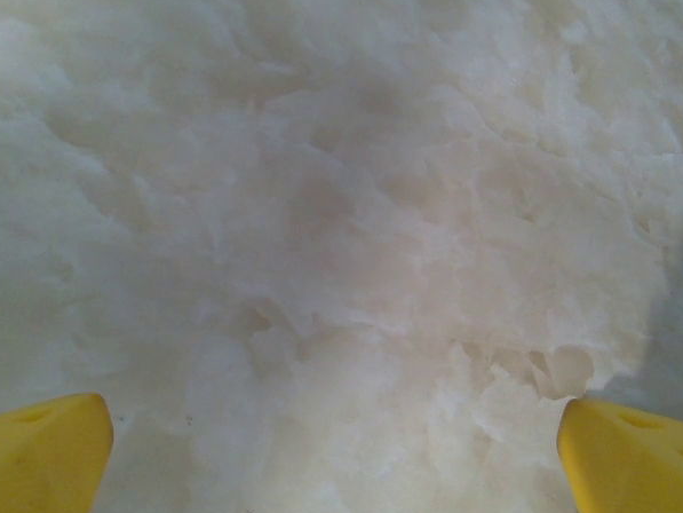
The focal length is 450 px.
<question>In terms of distance to the camera, which is greater: the spot at pixel (509, 367) or the spot at pixel (147, 244)?</question>
<answer>The spot at pixel (509, 367), I'd say.</answer>
<question>In terms of distance to the camera, which is greater: the spot at pixel (223, 97) or the spot at pixel (537, 299)?</question>
<answer>The spot at pixel (537, 299), I'd say.</answer>
<question>In terms of distance to the camera, which is greater: the spot at pixel (15, 125) or the spot at pixel (437, 66)?</question>
<answer>The spot at pixel (437, 66), I'd say.</answer>
<question>Judging from the image, how far is the spot at pixel (437, 66) from the spot at pixel (509, 367)? A rough figure will do.</question>
<answer>Best guess: 149 mm.</answer>
<question>i need the depth for the spot at pixel (64, 10)
A rough figure will do.</question>
<answer>I'd estimate 164 mm.</answer>
<question>Distance, the spot at pixel (15, 125) to the spot at pixel (223, 97)? A rough figure will do.</question>
<answer>About 73 mm, straight-line.</answer>
<question>How far do you reckon the spot at pixel (64, 10) is from the spot at pixel (147, 244)? A rough figure will do.</question>
<answer>That's roughly 95 mm.</answer>
